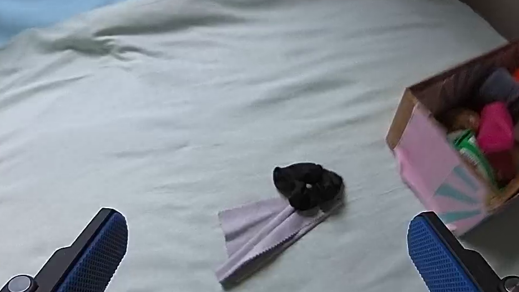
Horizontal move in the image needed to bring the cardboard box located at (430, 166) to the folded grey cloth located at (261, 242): left.
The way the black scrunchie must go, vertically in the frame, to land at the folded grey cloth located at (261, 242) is down.
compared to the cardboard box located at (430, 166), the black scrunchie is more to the left in this shot.
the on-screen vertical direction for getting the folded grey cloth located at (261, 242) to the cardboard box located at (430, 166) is up
